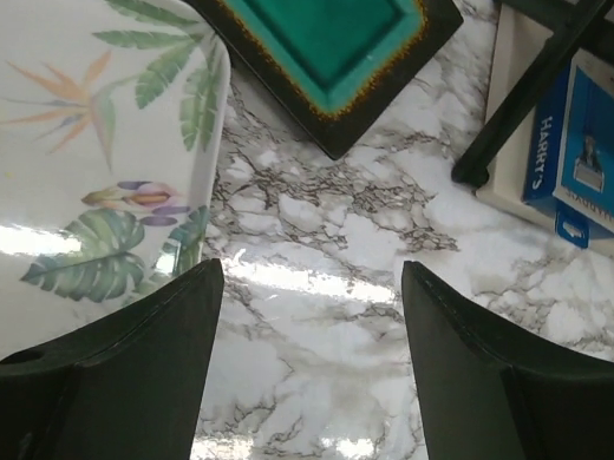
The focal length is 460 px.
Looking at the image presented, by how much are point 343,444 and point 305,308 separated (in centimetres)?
11.1

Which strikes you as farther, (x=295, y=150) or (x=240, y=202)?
(x=295, y=150)

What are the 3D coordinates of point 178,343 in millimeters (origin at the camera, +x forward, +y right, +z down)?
(111, -30, 27)

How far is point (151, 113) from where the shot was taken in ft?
1.017

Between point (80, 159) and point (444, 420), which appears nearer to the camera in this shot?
point (444, 420)

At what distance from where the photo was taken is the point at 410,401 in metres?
0.392

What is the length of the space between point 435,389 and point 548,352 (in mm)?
38

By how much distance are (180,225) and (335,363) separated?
16.0 centimetres

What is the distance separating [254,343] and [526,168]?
305 mm

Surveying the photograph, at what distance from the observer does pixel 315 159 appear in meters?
0.368

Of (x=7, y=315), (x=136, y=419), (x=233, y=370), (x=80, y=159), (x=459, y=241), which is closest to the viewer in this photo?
(x=136, y=419)

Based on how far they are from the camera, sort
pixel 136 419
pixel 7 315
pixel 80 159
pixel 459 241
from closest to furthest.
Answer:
pixel 136 419
pixel 7 315
pixel 80 159
pixel 459 241

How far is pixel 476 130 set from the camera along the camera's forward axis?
1.479 feet

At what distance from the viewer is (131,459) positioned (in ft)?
0.285

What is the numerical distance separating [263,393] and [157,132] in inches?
7.72

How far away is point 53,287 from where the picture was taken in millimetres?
278

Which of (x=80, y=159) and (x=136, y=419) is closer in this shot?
(x=136, y=419)

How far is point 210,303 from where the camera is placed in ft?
0.461

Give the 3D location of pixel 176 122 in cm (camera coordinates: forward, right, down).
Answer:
(31.7, -8.8, -7.4)

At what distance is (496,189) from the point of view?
16.39 inches

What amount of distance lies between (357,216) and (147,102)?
18.0 centimetres

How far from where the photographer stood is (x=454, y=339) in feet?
0.292

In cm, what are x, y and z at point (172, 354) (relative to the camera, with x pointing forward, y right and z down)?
(10.7, -3.0, 2.8)
